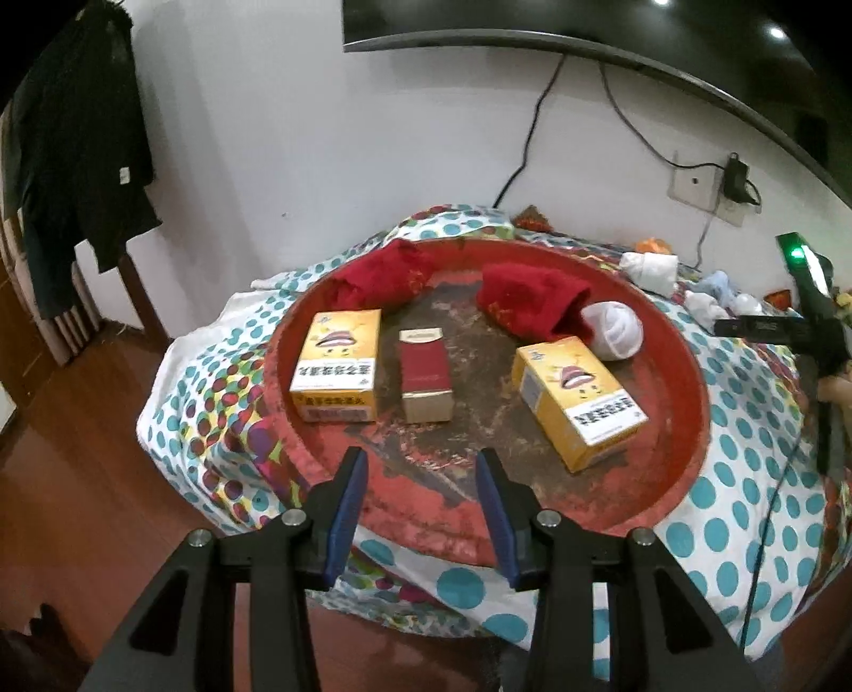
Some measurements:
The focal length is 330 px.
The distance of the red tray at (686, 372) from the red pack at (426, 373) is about 201 millimetres.
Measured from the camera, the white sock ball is 215 millimetres away.
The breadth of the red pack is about 28 millimetres.
